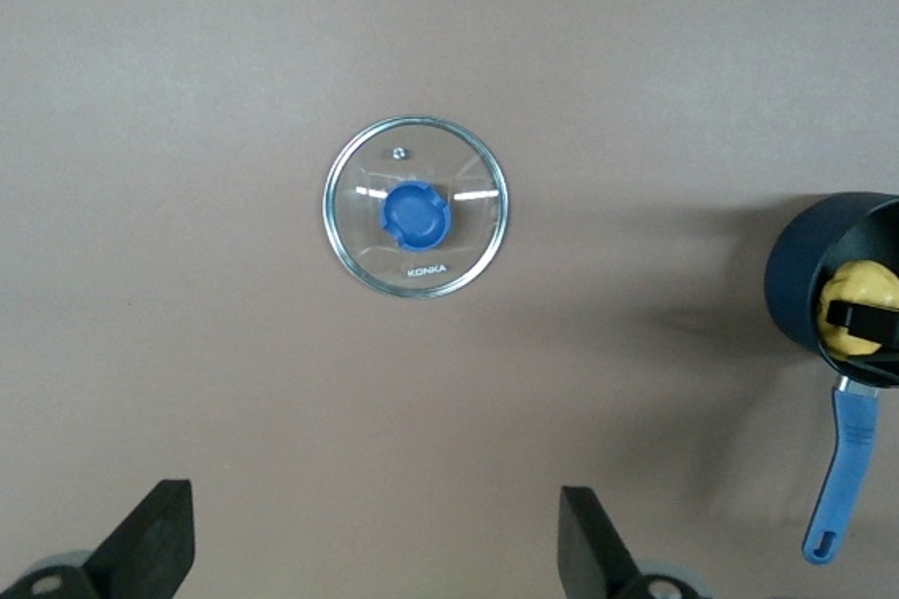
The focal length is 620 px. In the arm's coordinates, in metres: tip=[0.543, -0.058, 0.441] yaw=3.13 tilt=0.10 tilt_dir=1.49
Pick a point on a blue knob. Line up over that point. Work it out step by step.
Blue knob: at (416, 214)
Going straight down, the gripper lands at: (408, 262)
Gap right in the image ~ 0.009 m
Gap up in the image ~ 0.051 m
Image right, in the arm's axes = (cos(yaw), sin(yaw)) = (cos(3.13), sin(3.13)) = (-1.000, 0.012)
Image up, in the arm's axes = (-sin(yaw), cos(yaw)) = (-0.012, -1.000)
Move = gap right * image right + gap up * image up = 0.009 * (-1.000, 0.012) + 0.051 * (-0.012, -1.000) = (-0.010, -0.051) m
Target = tip + move = (0.543, -0.058) + (-0.010, -0.051) = (0.533, -0.109) m
Distance to move = sqrt((-0.010)**2 + (-0.051)**2) = 0.052 m
Lined up to begin with (within 0.02 m)? 0.052 >= 0.02, so no
